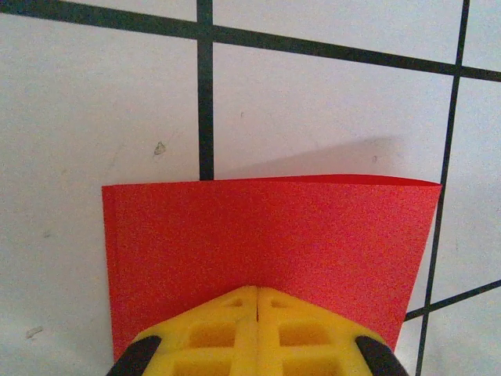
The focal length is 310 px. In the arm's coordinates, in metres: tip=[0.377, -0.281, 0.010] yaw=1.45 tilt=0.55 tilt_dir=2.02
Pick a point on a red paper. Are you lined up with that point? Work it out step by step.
Red paper: at (266, 235)
Where the gripper would land: (252, 301)
Offset right in the image ≈ 0.000 m
Offset up in the image ≈ 0.023 m
Image right, in the arm's axes = (cos(yaw), sin(yaw)) = (cos(1.45), sin(1.45)) = (0.121, 0.993)
Image up, in the arm's axes = (-sin(yaw), cos(yaw)) = (-0.993, 0.121)
Move = offset right · image right + offset up · image up = 0.000 · (0.121, 0.993) + 0.023 · (-0.993, 0.121) = (-0.023, 0.003) m
Target = tip + move = (0.377, -0.281) + (-0.023, 0.003) = (0.354, -0.278) m
Distance to move = √((-0.023)² + 0.003²) = 0.023 m
Lined up (within 0.02 m)? 0.023 ≥ 0.02, so no
